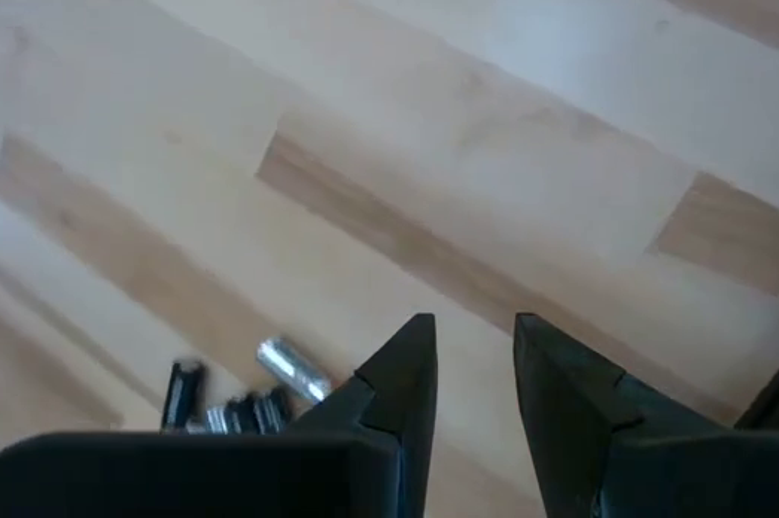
**What is the depth gap between the gripper fingertips and the silver battery at (279, 356), along the approach direction only?**
I'd say 3.5in.

**Relative to the hand, does the black-and-copper battery at (186, 377) fall on the left or right?**
Left, as far as I can tell.

**if the hand moves 2in straight ahead, does it still fall short of the black-and-copper battery at (186, 377)
Return a boolean.**
True

